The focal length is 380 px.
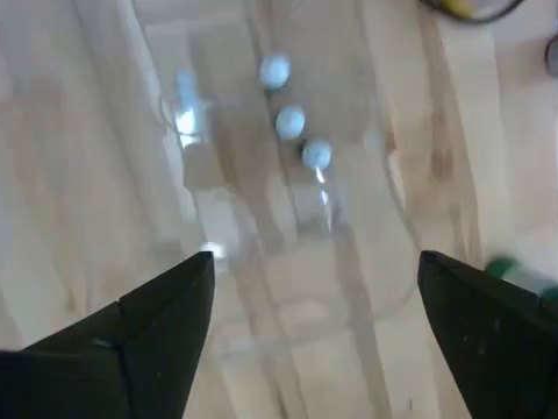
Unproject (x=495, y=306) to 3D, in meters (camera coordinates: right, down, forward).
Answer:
(0.045, 0.020, 0.077)

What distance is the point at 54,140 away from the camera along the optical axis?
0.855 ft

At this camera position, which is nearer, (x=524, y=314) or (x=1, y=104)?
(x=524, y=314)

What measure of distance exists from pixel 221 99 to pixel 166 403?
0.222 metres

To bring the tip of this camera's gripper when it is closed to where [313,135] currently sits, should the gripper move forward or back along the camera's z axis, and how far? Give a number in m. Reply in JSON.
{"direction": "forward", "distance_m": 0.167}

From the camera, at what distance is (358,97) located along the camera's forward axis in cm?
27.3

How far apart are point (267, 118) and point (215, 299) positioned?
0.143 metres

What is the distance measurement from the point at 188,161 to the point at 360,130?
0.127 m

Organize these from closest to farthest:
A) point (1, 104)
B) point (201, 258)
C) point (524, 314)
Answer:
point (524, 314) → point (201, 258) → point (1, 104)

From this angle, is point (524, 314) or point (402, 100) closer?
point (524, 314)

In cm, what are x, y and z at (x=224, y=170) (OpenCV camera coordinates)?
(-3.9, -2.8, 27.5)

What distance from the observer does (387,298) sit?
0.309 metres

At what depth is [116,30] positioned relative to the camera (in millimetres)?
250

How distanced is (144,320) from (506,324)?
0.070 m

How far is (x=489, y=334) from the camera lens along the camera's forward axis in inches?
3.14

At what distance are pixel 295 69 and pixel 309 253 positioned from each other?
0.136 meters

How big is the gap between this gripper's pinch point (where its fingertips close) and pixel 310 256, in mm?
188

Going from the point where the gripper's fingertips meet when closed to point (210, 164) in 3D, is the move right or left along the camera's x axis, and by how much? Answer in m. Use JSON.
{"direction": "left", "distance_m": 0.062}

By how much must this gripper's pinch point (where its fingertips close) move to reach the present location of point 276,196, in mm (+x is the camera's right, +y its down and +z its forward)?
(-16, -29, 174)

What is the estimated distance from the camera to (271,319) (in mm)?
303

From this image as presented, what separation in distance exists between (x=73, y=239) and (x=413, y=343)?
28.3cm

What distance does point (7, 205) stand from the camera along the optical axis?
0.875 feet

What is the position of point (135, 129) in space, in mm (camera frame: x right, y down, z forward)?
(-99, -55, 264)

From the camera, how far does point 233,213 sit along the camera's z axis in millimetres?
282

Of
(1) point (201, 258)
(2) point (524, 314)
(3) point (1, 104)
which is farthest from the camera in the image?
(3) point (1, 104)

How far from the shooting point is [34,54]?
9.80 inches
